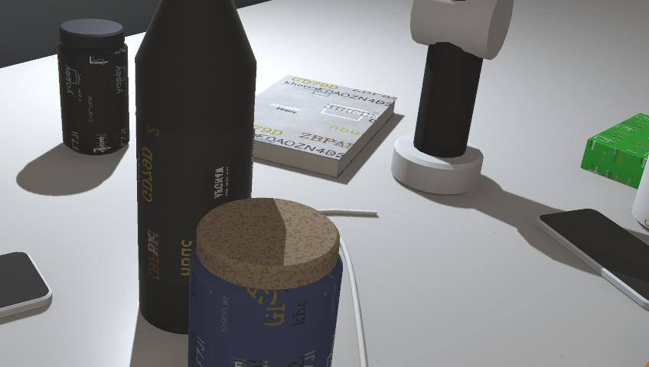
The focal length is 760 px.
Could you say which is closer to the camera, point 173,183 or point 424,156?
point 173,183

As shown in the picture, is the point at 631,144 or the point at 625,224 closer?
the point at 625,224

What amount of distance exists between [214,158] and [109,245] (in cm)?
19.6

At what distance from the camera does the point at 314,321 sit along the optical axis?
1.341 ft

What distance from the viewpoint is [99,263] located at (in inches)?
23.44

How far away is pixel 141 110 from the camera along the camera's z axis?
0.469 m

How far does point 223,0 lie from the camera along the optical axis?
45.1cm

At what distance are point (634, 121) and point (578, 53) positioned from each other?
0.443 meters

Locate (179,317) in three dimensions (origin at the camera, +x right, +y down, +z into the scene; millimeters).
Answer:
(-99, 92, 520)

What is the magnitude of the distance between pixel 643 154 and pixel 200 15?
0.560 metres

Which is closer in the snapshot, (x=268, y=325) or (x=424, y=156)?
(x=268, y=325)

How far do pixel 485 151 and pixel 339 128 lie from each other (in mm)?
176

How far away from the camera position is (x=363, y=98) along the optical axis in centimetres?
93.9

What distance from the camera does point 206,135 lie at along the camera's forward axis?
46.3 centimetres

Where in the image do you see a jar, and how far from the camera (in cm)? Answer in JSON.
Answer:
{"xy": [93, 86], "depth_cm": 73.3}

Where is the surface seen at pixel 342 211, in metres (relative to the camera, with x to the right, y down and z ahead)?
(0.017, 0.026, 0.703)

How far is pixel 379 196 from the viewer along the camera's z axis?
0.747 meters

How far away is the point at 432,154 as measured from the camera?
76.1 cm
